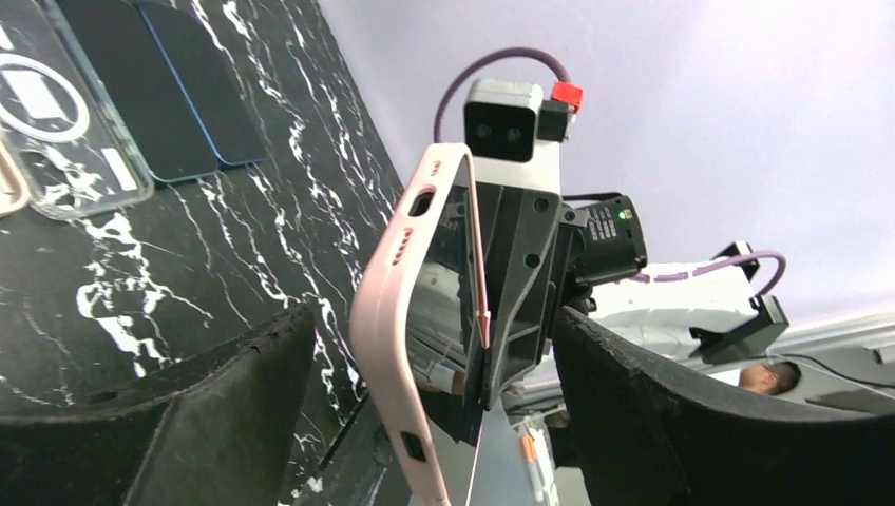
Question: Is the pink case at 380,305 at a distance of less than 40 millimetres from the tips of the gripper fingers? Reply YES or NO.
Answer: NO.

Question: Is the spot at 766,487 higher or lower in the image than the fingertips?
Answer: Lower.

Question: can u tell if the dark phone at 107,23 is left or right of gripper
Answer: left

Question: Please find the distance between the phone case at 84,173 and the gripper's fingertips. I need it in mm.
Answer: 273

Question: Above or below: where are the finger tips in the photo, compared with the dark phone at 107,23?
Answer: Below.

